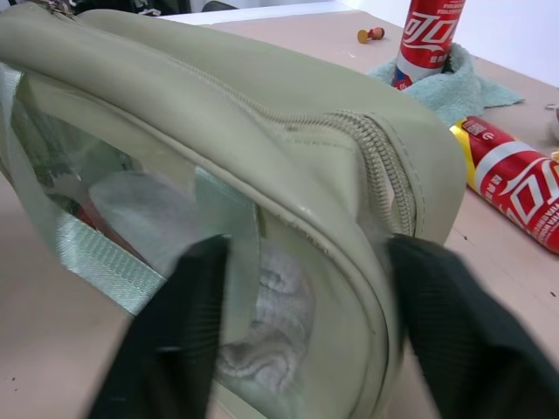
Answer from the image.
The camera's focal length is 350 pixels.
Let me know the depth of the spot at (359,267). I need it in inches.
~3.1 in
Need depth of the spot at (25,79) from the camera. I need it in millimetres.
~136 mm
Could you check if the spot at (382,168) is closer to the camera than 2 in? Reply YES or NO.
NO
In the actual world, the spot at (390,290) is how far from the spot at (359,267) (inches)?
~0.5 in
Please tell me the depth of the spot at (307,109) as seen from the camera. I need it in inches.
~4.8 in
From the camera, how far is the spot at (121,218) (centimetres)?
~17.3 cm
